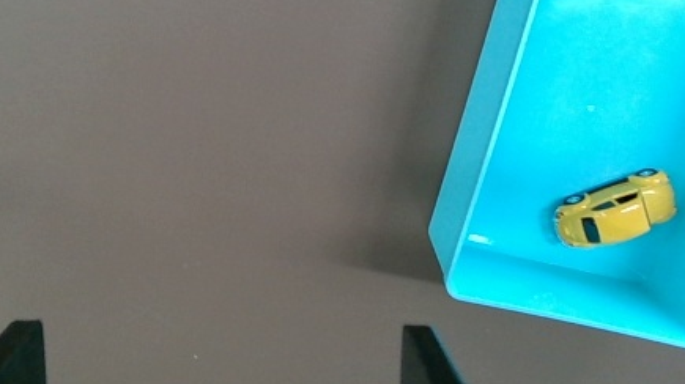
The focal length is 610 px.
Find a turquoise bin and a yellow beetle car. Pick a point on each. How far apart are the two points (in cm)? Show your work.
Turquoise bin: pixel (622, 63), depth: about 53.8 cm
Yellow beetle car: pixel (619, 210), depth: about 52.4 cm
Gap across the image: about 12.9 cm
Depth gap = 53.8 - 52.4 = 1.4 cm
Distance = sqrt(gap across the image^2 + depth gap^2) = sqrt(12.9^2 + 1.4^2) = 13.0 cm
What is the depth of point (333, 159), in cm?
55.9
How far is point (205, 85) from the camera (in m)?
0.546
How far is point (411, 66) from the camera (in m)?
0.542
